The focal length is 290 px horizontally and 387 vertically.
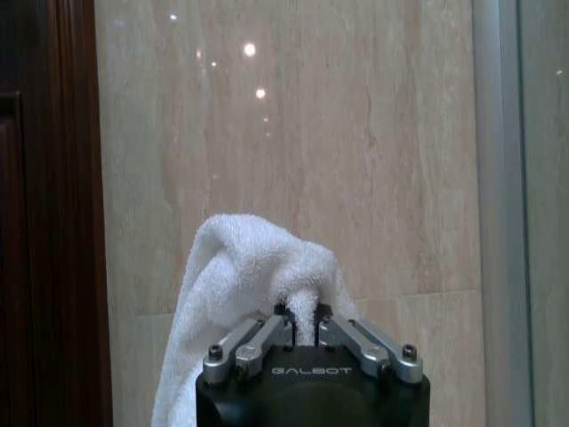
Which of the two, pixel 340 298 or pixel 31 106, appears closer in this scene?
pixel 340 298

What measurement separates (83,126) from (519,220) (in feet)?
1.675

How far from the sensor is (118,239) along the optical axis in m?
0.357

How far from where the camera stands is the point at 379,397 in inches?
4.22

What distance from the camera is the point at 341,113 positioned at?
0.359m

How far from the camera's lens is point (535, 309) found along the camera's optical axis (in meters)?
0.320

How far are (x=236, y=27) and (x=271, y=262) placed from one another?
0.272m

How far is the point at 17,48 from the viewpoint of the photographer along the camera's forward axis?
44.9 centimetres

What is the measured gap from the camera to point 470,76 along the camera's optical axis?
0.360 metres

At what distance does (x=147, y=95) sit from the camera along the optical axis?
1.178 feet

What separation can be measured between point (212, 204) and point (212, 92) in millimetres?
104

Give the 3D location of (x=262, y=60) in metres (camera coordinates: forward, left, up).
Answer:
(0.360, 0.031, 0.146)

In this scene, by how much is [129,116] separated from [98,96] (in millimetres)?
40

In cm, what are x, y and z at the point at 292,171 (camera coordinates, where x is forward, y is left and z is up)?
(35.8, -0.7, 4.2)

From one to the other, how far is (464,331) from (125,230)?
1.407 feet

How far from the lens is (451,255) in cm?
35.6

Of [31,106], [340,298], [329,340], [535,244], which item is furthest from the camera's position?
[31,106]

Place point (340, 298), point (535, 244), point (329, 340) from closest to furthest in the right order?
point (329, 340), point (340, 298), point (535, 244)

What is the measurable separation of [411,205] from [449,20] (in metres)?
0.181

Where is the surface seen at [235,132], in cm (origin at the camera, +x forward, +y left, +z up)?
(35.9, 6.5, 7.9)

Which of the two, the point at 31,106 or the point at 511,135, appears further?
the point at 31,106

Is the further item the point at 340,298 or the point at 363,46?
the point at 363,46

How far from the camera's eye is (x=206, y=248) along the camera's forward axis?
0.706 feet
